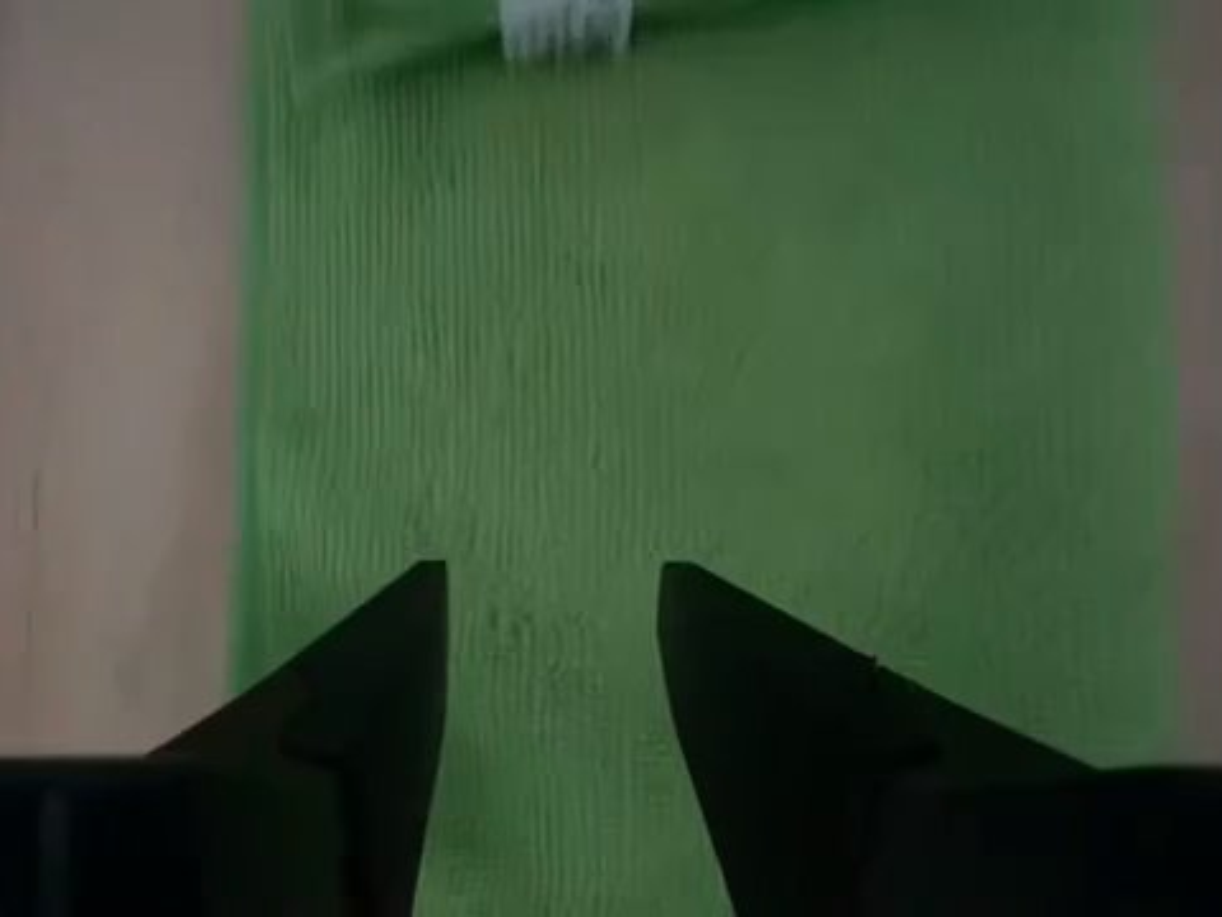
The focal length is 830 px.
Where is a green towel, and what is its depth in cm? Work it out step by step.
Pixel: (709, 296)
Edge pixels: (248, 458), (1169, 458)
Apparent size = 1169 - 248 = 921 px
Actual size ~ 16.1 cm
Distance from the camera = focal length * actual size / apparent size = 830 * 16.1 / 921 = 14.5 cm
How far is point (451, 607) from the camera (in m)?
0.154
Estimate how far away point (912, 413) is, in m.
0.140
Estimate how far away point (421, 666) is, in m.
0.085
